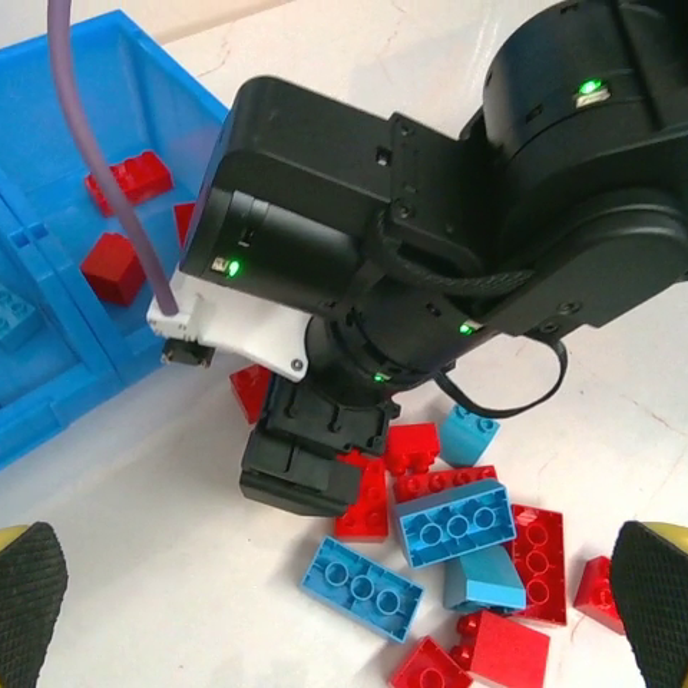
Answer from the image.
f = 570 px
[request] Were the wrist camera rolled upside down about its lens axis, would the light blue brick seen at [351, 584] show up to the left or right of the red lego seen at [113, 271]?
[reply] Left.
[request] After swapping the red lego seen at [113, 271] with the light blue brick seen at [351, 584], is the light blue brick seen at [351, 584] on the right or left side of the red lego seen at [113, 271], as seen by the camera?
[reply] Left.
